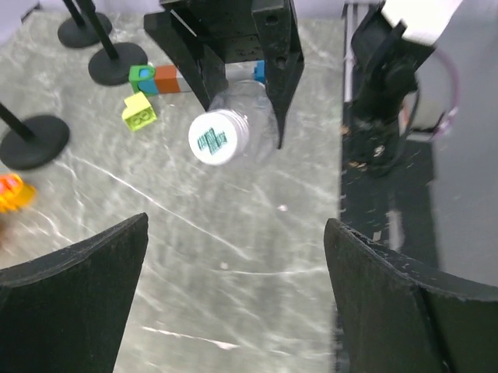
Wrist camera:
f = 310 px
From the camera's view, which side of the bottle at x=236, y=134 faces away from the yellow-green block at x=138, y=114, right or left, so a sideways reach there won't hit the yellow-green block at x=138, y=114? right
If this image were projected onto a thin translucent screen, which side of the white cap at x=219, y=132 would the yellow-green block at x=138, y=114 seem to be on, right or left, to someone standing behind the screen? right
